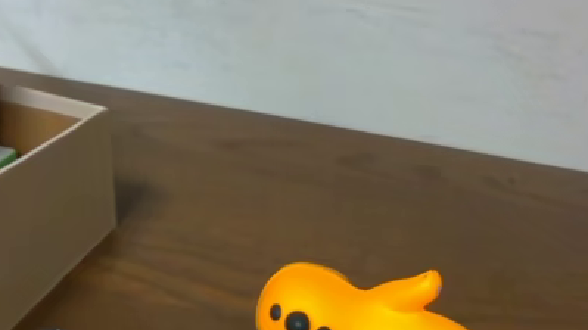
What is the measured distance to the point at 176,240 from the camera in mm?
384

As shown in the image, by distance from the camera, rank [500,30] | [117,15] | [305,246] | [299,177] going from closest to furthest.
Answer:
1. [305,246]
2. [299,177]
3. [500,30]
4. [117,15]

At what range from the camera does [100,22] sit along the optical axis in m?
0.603

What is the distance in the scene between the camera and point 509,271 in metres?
0.404

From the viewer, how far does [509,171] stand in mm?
574

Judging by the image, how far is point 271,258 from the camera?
0.380 meters

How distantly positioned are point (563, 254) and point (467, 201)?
0.338 feet

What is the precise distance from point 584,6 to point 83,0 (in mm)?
573

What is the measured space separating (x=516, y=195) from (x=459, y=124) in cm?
12.0

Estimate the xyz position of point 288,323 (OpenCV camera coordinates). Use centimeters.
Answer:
(-0.3, 8.7, 25.6)

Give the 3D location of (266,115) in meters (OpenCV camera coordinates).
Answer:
(-0.036, -0.063, 0.626)

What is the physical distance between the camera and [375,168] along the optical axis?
1.760 feet

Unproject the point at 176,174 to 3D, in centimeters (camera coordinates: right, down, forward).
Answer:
(-11.6, 1.0, 47.3)

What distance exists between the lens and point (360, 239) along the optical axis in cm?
41.7

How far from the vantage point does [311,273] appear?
11.00 inches

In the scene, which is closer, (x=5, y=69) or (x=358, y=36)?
(x=358, y=36)

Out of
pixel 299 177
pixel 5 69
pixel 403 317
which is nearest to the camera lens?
pixel 403 317

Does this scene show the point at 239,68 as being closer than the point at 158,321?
No

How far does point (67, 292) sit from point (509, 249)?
1.215 feet

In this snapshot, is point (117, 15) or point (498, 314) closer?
point (498, 314)

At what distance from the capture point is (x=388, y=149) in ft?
1.916

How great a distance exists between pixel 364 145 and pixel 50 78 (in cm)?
42.3

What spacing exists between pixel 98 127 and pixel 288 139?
0.899ft
